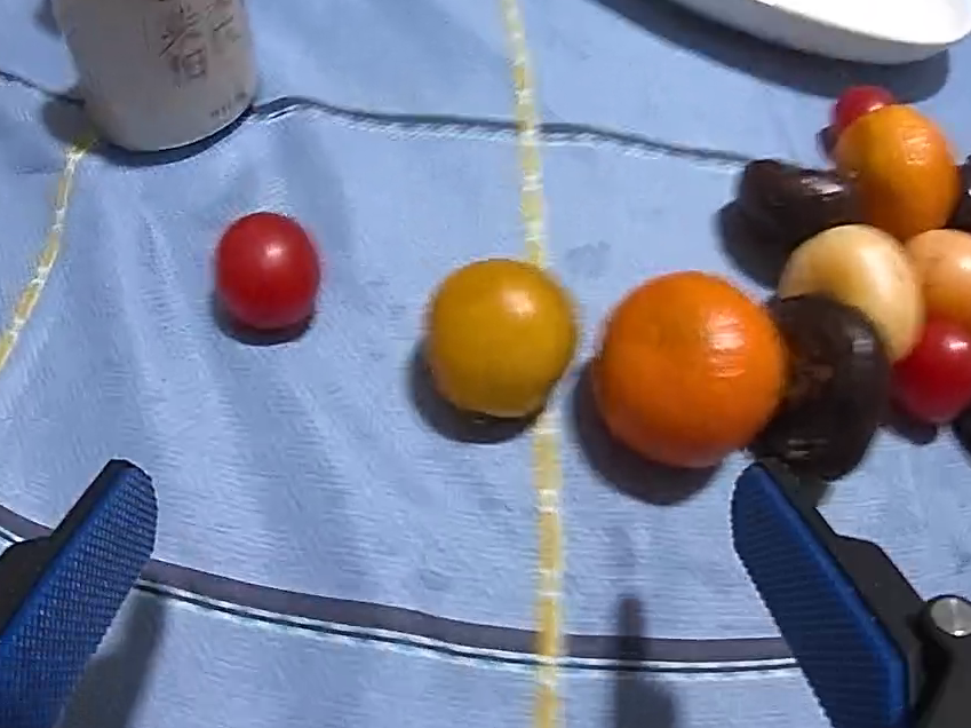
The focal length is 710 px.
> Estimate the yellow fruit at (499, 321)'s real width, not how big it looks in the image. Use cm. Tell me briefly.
That'd be about 3.5cm.
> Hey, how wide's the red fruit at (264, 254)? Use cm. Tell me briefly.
It measures about 2.7cm.
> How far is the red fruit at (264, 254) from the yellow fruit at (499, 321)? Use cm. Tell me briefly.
approx 6.2cm
